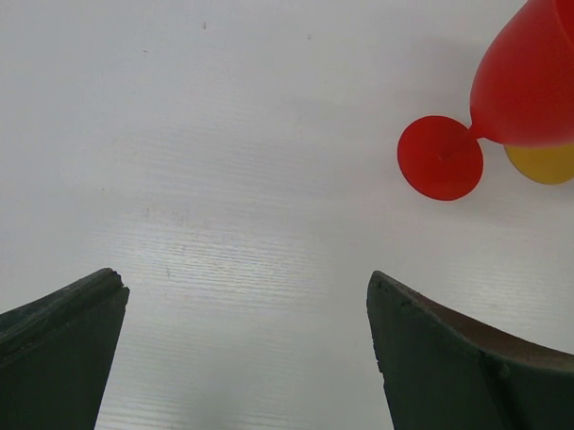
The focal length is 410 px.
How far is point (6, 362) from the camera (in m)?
0.080
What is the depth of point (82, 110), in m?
0.328
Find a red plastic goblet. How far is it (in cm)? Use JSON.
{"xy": [549, 75], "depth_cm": 18.7}
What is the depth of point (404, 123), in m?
0.347
